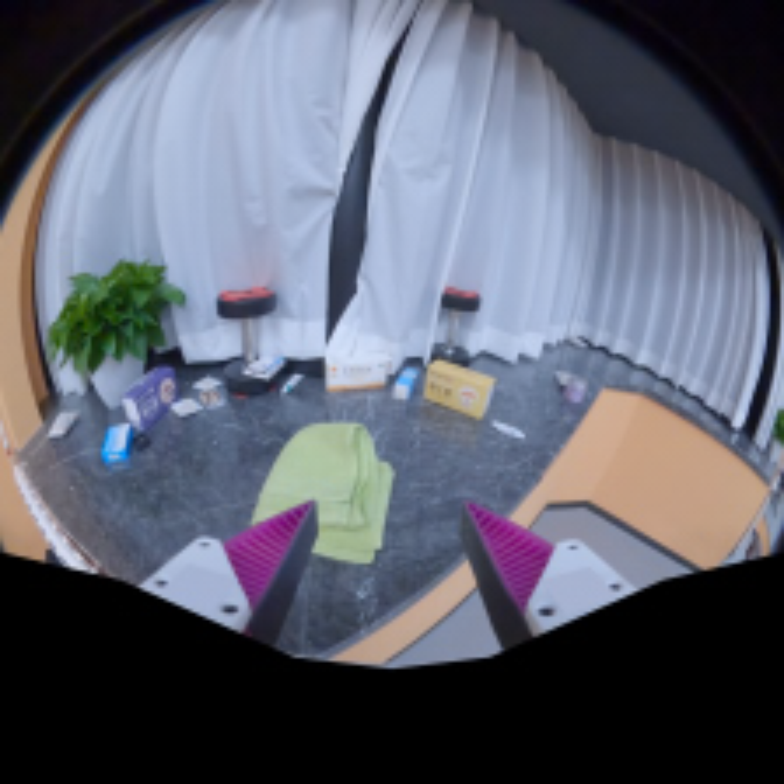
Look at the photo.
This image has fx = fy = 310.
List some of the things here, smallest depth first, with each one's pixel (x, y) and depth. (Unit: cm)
green towel: [337, 467]; 47.4 cm
purple box: [145, 404]; 54.6 cm
black red stool: [246, 306]; 65.5 cm
small white box: [187, 407]; 65.9 cm
white curtain: [484, 176]; 77.6 cm
yellow box: [453, 386]; 78.4 cm
small white box: [372, 372]; 85.2 cm
black red stool: [456, 302]; 92.3 cm

